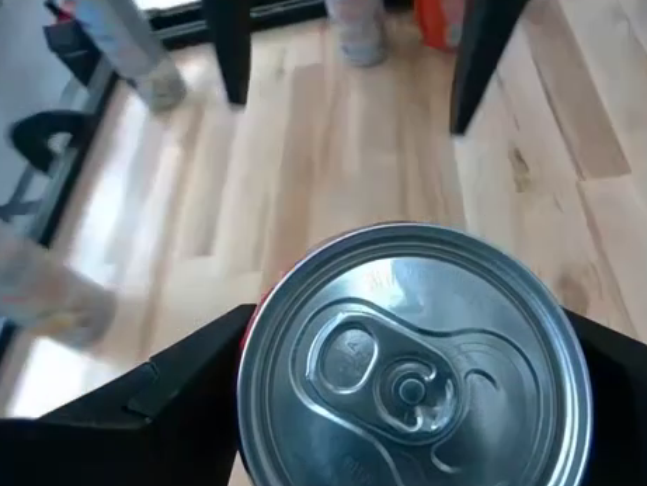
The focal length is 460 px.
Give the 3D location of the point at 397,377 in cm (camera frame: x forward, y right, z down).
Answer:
(7.6, 1.3, 2.3)

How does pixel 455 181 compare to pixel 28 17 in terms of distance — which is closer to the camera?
pixel 455 181

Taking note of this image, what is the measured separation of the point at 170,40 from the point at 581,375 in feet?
2.167

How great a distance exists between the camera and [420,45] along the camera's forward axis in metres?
0.490

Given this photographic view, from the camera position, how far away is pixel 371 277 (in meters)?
0.082

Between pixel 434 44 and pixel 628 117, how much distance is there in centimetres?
20.2

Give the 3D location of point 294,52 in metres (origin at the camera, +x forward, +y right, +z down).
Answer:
(0.548, -0.035, -0.227)

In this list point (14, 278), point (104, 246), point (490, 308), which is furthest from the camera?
point (104, 246)

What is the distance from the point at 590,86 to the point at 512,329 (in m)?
0.415

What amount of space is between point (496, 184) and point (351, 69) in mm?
223

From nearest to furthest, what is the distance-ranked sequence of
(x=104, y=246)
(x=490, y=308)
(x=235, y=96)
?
(x=490, y=308) → (x=235, y=96) → (x=104, y=246)

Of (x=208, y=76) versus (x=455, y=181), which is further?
(x=208, y=76)

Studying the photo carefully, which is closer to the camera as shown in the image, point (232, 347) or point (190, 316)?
point (232, 347)

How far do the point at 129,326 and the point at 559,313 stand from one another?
1.275 feet

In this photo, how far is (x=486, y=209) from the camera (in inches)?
14.19

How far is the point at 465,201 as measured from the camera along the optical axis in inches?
14.58

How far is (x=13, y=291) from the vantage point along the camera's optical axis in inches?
12.97

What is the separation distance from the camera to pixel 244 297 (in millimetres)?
383

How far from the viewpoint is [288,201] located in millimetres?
424

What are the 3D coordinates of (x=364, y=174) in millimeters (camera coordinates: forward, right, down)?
(417, 38, -62)

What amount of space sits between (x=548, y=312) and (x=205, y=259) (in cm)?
36.9

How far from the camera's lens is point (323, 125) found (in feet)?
1.530

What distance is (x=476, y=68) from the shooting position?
0.479ft
